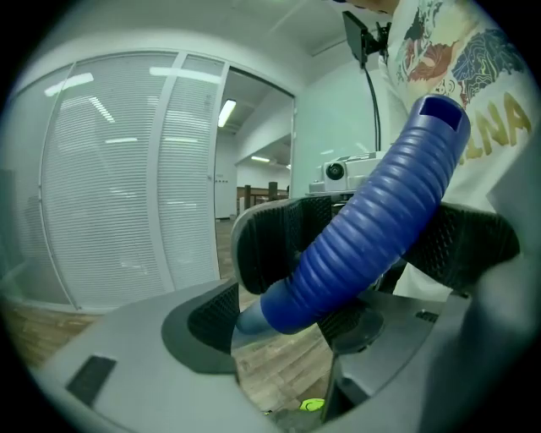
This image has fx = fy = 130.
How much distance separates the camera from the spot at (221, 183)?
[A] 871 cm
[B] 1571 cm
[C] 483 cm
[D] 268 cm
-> [C]
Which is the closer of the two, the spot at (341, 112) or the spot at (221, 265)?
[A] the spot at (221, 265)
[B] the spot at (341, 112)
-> [B]
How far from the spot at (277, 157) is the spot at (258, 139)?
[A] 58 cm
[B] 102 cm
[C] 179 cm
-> [B]
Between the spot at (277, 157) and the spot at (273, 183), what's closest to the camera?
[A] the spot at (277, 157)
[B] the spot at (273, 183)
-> [B]
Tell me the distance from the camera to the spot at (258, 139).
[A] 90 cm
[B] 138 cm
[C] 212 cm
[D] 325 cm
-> [D]
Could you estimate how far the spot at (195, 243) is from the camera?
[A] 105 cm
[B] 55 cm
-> [A]
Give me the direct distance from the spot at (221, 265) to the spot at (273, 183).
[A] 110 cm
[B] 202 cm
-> [B]
